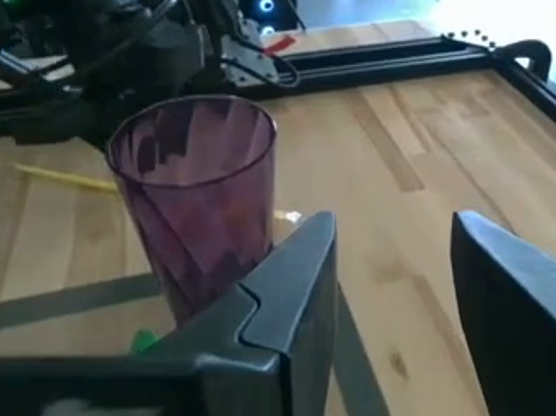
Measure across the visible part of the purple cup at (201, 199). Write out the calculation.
Physical size ~ 7.7 cm
Edge pixels: (136, 227), (273, 170)
Size in pixels = sqrt((273 - 136)**2 + (227 - 170)**2) = 148 px
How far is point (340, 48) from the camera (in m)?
0.719
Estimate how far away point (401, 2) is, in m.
3.193
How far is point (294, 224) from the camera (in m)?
0.471
